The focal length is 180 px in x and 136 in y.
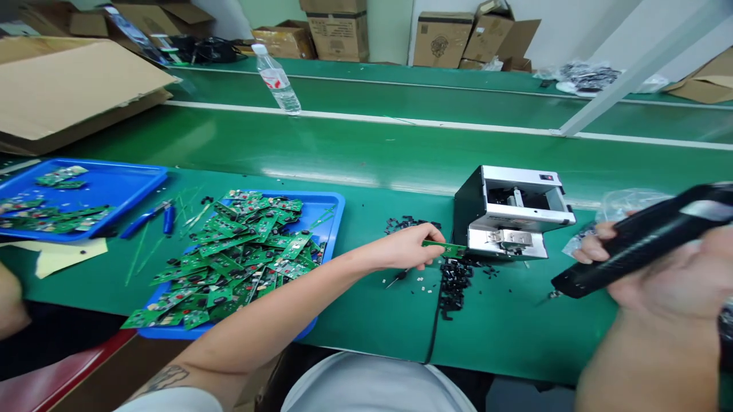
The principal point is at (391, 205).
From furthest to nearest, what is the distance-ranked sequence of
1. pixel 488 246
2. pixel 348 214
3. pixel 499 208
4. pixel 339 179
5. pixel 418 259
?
pixel 339 179, pixel 348 214, pixel 488 246, pixel 499 208, pixel 418 259

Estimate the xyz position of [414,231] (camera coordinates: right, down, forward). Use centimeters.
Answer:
(3.2, 4.7, 24.7)

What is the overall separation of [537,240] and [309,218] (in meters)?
0.45

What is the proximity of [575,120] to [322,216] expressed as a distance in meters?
0.86

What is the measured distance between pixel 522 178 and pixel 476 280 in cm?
25.6

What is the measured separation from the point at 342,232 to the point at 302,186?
0.647 ft

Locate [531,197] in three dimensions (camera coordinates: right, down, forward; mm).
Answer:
(258, -19, 329)

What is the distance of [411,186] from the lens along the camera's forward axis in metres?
0.47

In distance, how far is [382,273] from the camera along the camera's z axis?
0.34m

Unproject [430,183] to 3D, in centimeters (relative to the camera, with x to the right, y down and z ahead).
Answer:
(10.5, -7.9, 48.0)

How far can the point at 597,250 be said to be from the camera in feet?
0.67

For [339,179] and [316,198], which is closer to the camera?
[316,198]

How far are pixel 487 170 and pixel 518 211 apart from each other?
10.1 centimetres

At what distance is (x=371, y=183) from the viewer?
473 millimetres

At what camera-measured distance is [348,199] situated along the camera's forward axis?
438 millimetres

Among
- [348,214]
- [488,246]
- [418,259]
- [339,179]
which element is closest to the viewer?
[418,259]

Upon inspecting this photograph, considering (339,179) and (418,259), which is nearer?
(418,259)

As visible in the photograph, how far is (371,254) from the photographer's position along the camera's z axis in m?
0.21

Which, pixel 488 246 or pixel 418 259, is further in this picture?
pixel 488 246

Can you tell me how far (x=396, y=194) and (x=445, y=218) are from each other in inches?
5.57

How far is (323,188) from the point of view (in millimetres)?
454

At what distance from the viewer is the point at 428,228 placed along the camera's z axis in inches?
10.92

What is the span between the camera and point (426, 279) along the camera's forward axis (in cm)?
33.7
